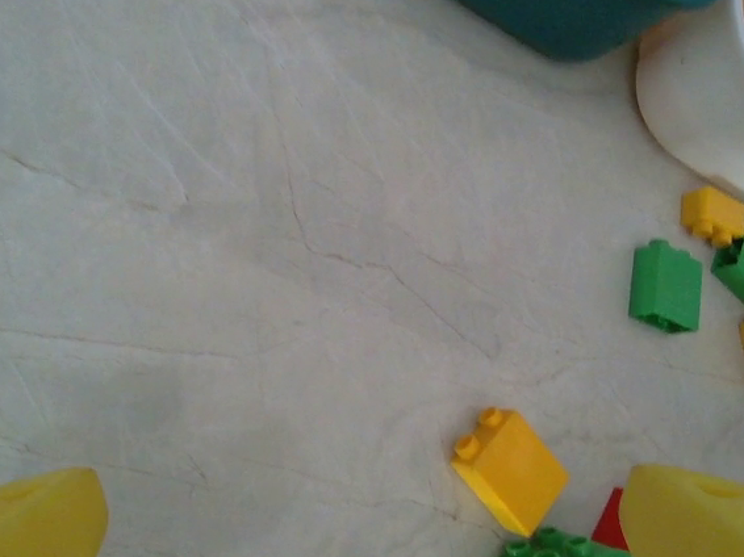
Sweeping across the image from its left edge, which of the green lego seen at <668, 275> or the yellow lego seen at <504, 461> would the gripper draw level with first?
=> the yellow lego
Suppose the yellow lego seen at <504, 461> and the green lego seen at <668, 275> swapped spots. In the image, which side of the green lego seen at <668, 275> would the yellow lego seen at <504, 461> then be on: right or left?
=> right
